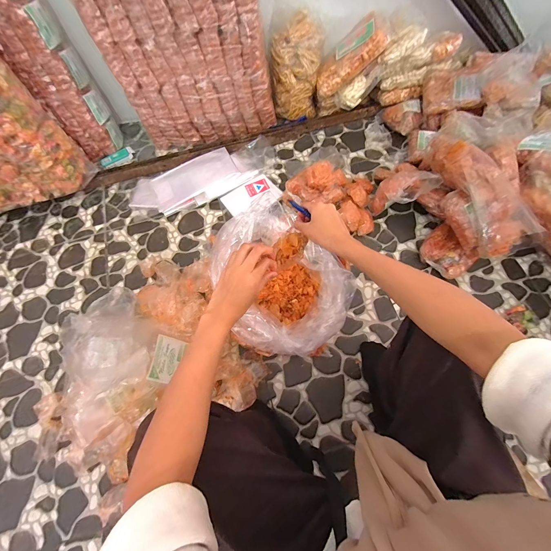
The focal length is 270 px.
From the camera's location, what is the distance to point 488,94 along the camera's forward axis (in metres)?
0.806

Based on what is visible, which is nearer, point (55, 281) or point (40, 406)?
point (40, 406)

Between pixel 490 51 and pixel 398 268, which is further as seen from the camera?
pixel 490 51

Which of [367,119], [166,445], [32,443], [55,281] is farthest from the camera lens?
[367,119]

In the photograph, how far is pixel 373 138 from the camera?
974 mm

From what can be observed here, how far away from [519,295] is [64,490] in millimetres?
1235

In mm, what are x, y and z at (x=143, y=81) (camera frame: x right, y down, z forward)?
(-392, -574, 803)

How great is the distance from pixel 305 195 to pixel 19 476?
1012 mm

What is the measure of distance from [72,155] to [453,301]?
1.091 meters

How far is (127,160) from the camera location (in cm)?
99.7

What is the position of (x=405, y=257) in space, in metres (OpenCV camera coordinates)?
(0.380, -0.053, 0.790)

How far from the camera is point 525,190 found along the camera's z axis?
27.68 inches

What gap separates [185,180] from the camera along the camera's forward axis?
35.80 inches

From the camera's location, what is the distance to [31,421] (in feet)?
2.294

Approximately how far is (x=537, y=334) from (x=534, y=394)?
643 millimetres

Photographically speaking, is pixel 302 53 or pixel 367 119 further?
pixel 367 119

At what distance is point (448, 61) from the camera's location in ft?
2.848

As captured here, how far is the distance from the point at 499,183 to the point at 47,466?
1.272m

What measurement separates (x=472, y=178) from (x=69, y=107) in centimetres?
116.8

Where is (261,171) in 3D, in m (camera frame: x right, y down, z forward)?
(-0.050, -0.358, 0.931)

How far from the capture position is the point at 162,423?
0.932 ft

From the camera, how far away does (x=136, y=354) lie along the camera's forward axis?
0.541 m

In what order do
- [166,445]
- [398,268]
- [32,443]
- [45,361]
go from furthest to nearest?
[45,361] > [32,443] > [398,268] > [166,445]
